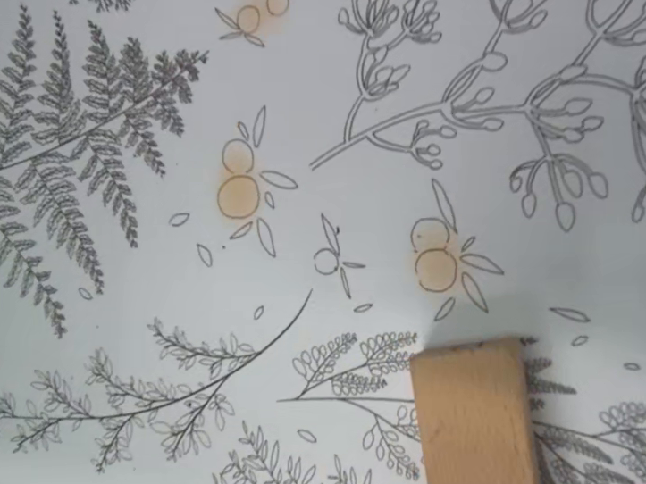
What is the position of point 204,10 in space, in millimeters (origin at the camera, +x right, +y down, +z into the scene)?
(-31, -58, 176)

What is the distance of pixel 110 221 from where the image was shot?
18.8 centimetres

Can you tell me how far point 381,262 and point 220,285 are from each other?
48mm

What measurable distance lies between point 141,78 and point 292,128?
50mm

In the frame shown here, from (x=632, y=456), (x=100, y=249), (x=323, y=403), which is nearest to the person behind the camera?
(x=632, y=456)

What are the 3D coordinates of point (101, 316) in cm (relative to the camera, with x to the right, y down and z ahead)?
(-6.6, 2.2, 18.9)

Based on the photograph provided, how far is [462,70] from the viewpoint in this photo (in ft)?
0.485

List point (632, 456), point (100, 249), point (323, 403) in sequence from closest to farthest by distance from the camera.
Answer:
point (632, 456)
point (323, 403)
point (100, 249)

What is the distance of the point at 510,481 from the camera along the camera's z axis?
0.126m

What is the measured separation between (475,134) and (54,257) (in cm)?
13.3

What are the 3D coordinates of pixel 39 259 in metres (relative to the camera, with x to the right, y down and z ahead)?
(-0.087, 0.006, 0.198)

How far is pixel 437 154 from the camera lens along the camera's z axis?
0.492 feet

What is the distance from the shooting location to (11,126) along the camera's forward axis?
20.2 cm

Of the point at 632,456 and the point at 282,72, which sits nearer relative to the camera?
the point at 632,456

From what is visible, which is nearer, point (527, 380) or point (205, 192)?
point (527, 380)

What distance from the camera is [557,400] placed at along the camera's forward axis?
0.137 m

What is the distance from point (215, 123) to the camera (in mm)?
174

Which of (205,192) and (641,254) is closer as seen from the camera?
(641,254)

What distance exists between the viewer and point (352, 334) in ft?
0.516

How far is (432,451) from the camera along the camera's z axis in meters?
0.135

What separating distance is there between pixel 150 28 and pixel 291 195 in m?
0.062

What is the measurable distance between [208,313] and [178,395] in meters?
0.025

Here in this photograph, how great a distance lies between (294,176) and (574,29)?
7.6 cm
